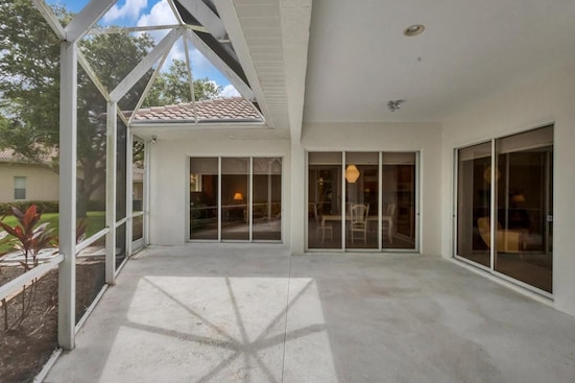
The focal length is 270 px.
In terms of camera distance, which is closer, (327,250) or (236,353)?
(236,353)

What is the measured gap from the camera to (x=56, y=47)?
2344mm

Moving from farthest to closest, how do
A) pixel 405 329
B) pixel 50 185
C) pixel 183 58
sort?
pixel 183 58
pixel 405 329
pixel 50 185

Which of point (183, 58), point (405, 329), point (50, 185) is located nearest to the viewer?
point (50, 185)

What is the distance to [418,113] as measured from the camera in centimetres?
541

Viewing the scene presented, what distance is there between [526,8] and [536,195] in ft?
9.54

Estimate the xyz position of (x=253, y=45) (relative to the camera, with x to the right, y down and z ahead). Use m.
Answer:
(-0.32, -1.35, 2.47)

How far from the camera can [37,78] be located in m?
2.11

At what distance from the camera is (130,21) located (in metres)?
3.17

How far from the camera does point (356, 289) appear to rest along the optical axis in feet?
13.7

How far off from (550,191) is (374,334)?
3198 mm

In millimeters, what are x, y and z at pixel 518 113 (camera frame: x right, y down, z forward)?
(3459, -1181, 4095)

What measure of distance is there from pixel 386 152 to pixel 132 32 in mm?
5299

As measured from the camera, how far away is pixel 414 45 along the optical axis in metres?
2.87

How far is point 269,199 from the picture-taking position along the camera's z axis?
7245 millimetres

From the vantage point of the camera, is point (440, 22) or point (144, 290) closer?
point (440, 22)

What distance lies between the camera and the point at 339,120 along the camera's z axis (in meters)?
6.00

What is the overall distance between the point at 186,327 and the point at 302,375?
1446mm

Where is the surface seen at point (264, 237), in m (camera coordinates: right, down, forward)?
(-0.61, 1.20, 7.23)

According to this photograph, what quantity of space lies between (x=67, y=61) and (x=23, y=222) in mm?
1464

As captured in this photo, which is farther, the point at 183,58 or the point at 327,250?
the point at 327,250

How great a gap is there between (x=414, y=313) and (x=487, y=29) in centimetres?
319

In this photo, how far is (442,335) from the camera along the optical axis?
2945mm
